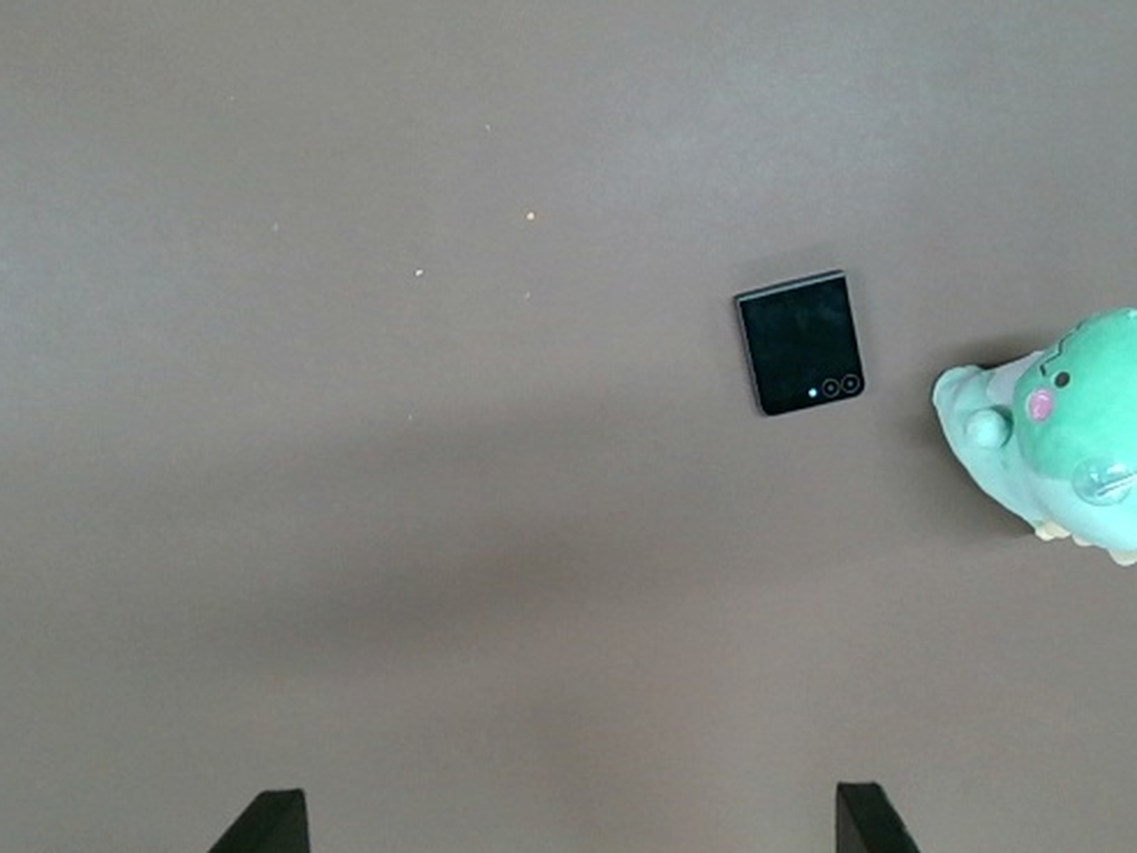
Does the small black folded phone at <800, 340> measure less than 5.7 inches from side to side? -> Yes.
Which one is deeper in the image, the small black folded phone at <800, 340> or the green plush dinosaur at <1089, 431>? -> The small black folded phone.
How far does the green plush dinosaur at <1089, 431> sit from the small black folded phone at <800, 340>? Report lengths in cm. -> Roughly 19.9 centimeters.
